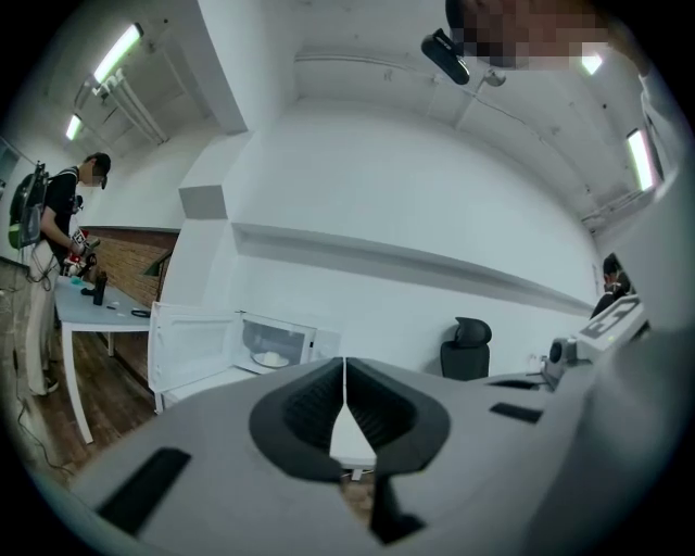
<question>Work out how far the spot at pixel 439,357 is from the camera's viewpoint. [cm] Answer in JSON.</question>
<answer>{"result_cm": 88.0}</answer>
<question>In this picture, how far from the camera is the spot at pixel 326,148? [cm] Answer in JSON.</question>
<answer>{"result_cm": 97.1}</answer>
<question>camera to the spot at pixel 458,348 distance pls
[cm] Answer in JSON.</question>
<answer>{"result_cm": 77.1}</answer>
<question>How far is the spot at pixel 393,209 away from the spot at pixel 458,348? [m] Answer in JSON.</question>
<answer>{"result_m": 0.869}</answer>
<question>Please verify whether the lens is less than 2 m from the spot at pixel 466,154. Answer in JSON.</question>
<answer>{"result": true}</answer>
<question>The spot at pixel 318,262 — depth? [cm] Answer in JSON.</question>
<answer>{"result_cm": 97.4}</answer>
